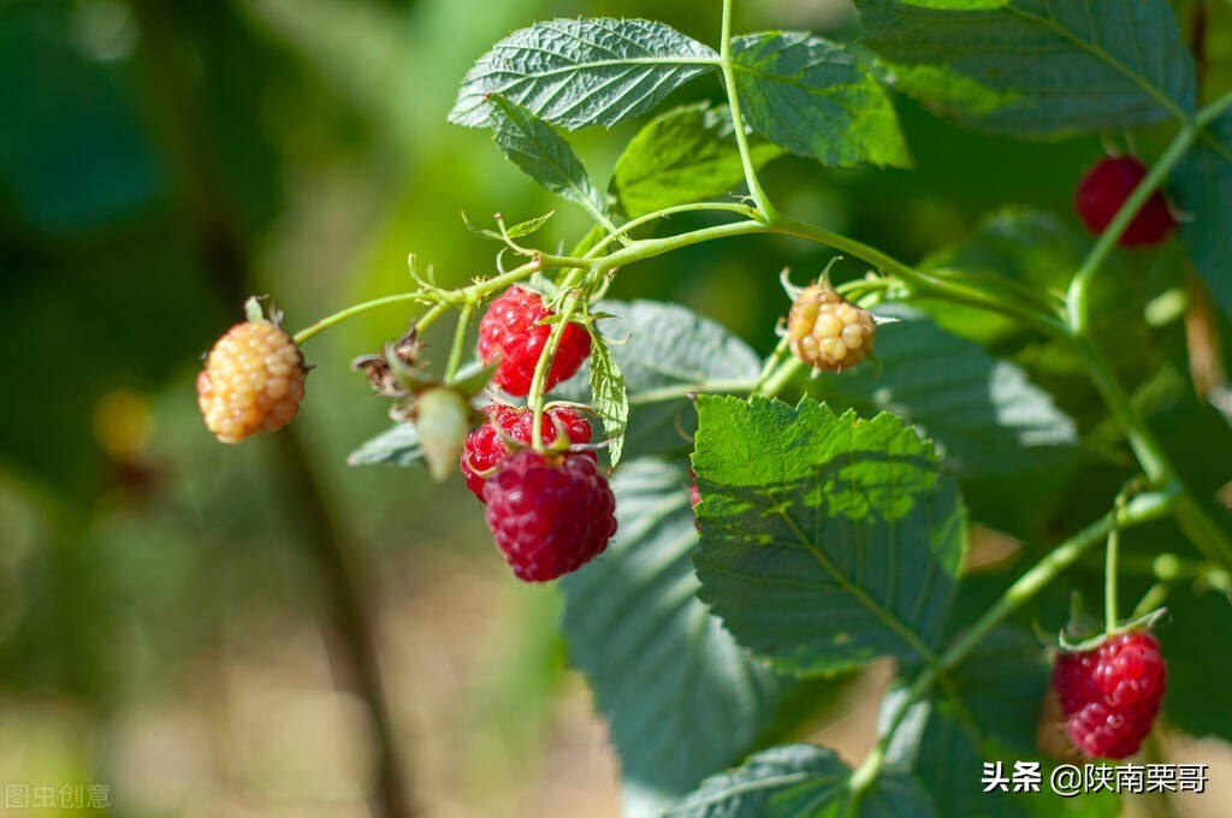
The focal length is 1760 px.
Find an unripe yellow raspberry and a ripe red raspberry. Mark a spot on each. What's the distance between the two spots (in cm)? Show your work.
Unripe yellow raspberry: at (250, 381), depth ≈ 23.2 cm
Ripe red raspberry: at (549, 513), depth ≈ 23.1 cm
Offset across the image ≈ 4.3 cm
Depth offset = 23.2 - 23.1 = 0.1 cm
Total distance = √(offset across the image² + depth offset²) = √(4.3² + 0.1²) = 4.3 cm
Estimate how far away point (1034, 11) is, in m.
0.272
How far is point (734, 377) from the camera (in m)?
0.288
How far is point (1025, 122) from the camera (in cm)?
28.6
